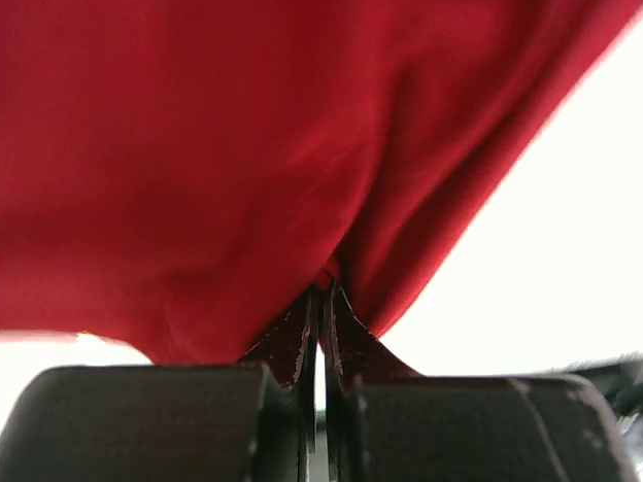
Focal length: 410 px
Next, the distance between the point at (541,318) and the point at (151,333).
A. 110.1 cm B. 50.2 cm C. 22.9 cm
C. 22.9 cm
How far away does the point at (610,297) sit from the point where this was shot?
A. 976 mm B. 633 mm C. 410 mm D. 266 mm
D. 266 mm
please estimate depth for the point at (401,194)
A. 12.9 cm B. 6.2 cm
A. 12.9 cm
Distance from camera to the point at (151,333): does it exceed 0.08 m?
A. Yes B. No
A. Yes
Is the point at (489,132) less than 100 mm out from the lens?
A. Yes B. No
B. No
